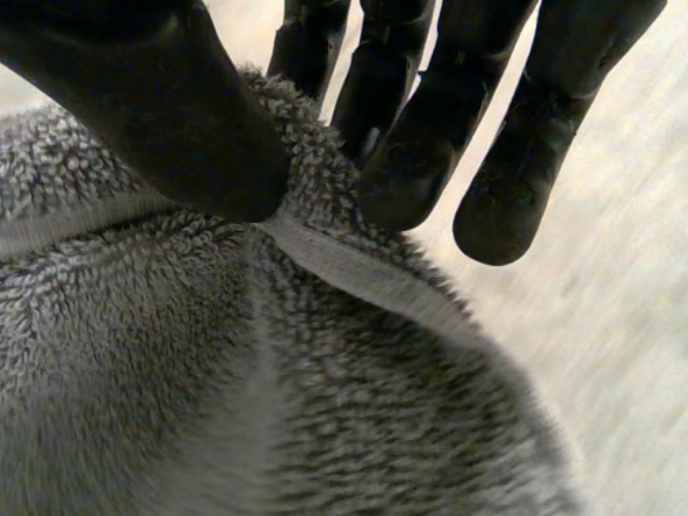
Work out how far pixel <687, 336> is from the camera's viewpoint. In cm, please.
53.1 centimetres.
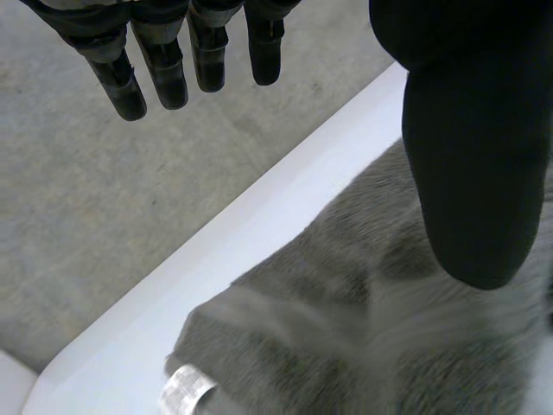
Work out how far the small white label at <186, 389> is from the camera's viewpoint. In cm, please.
25.9 centimetres.
